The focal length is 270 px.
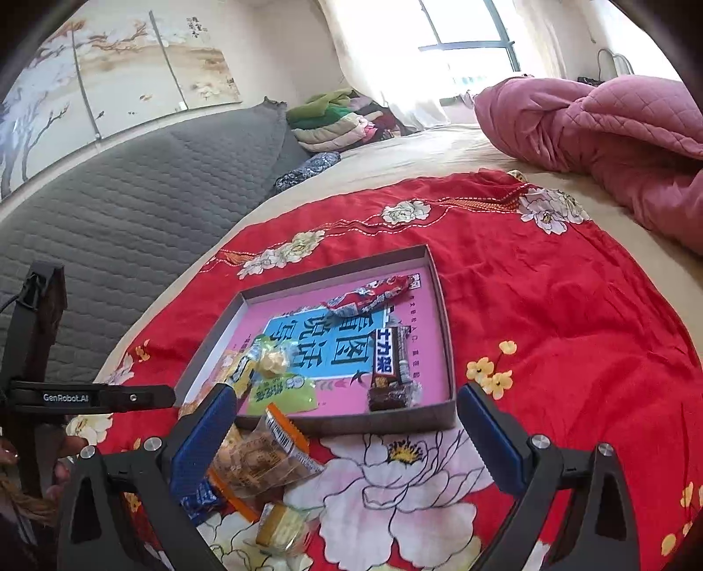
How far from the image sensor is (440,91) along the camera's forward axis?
1862mm

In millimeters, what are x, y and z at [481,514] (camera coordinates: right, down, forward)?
(79, 123, 110)

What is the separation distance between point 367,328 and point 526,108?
2.066ft

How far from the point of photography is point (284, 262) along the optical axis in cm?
50.9

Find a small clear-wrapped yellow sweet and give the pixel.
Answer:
(279, 525)

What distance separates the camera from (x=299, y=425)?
0.650 ft

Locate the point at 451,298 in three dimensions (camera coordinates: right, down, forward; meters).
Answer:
(0.110, -0.010, 0.277)

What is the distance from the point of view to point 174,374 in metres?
0.35

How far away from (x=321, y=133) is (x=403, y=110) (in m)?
1.01

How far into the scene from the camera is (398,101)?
1955mm

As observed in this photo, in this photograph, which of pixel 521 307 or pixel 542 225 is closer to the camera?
pixel 521 307

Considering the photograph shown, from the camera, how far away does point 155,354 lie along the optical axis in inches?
15.88

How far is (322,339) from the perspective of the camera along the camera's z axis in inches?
11.78

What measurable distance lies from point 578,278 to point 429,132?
1.50m

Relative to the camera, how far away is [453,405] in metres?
0.16

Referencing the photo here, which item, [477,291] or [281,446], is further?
[477,291]

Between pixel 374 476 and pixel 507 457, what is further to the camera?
pixel 374 476

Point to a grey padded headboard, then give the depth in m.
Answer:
(132, 211), 0.629 m

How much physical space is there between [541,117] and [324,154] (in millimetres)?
1229
